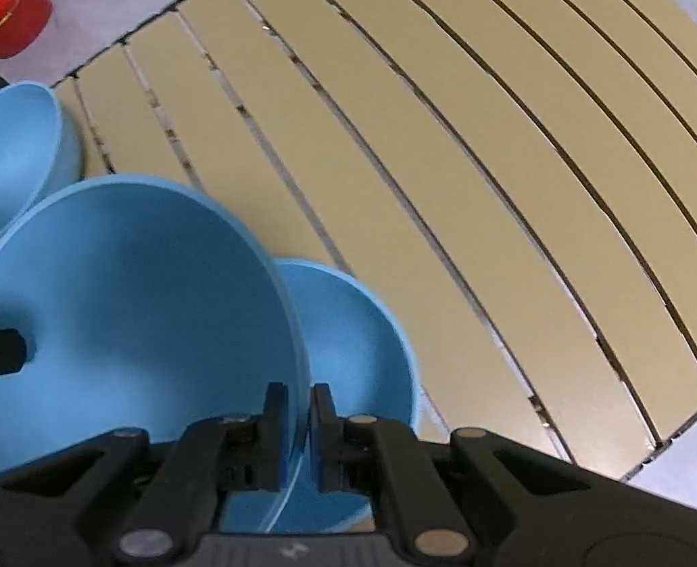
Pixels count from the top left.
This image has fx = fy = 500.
Range to the slatted table @ (532,114) (meters)?
Answer: 0.330 metres.
Is the distance from the camera to point (155,265) smaller than the distance from the camera to point (653,252)? (yes/no)
Answer: Yes.
How far is point (203,442) away from the slatted table @ (532,114) (meters)?
Answer: 0.328 metres.
i need the depth for point (494,178)
(in meters)
Answer: 0.322 metres.
need distance point (377,285) to point (642,383)
(in meters)
Answer: 0.187 metres.
Work out how far point (642,383) is from the camera's viewpoint. (in meters)
Answer: 0.278 metres.
